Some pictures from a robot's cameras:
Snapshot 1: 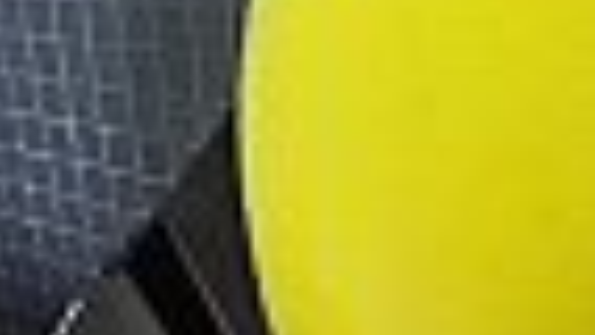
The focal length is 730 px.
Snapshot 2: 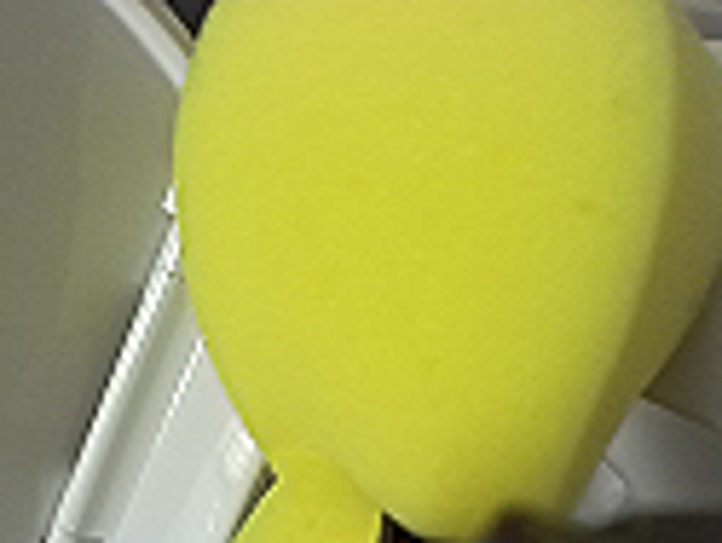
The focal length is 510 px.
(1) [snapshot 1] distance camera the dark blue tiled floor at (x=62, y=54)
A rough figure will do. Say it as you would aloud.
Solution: Thirty-five inches
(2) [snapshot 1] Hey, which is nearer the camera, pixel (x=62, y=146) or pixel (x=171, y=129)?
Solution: Pixel (x=171, y=129)
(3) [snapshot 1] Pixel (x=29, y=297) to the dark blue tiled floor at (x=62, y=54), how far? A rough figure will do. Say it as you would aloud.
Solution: Sixteen inches
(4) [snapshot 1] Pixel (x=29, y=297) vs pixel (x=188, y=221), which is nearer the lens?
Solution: Pixel (x=188, y=221)
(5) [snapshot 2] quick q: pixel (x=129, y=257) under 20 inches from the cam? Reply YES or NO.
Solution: YES
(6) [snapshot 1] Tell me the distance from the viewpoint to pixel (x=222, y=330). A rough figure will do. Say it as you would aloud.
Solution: Twenty-one inches
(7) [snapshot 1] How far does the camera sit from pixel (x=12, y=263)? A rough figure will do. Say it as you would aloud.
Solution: Forty-four inches
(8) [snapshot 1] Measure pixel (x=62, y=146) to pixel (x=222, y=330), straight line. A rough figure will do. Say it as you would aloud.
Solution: Twenty inches
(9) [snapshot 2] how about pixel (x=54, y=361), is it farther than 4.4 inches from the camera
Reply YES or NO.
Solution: YES
